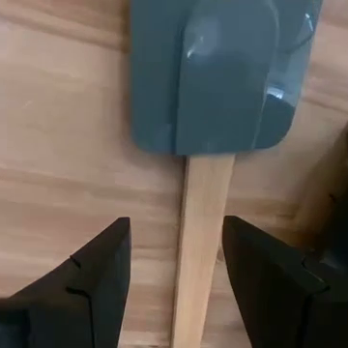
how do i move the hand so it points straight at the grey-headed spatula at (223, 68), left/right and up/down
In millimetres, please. 13mm right, then 53mm up
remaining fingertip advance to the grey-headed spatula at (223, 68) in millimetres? around 14mm
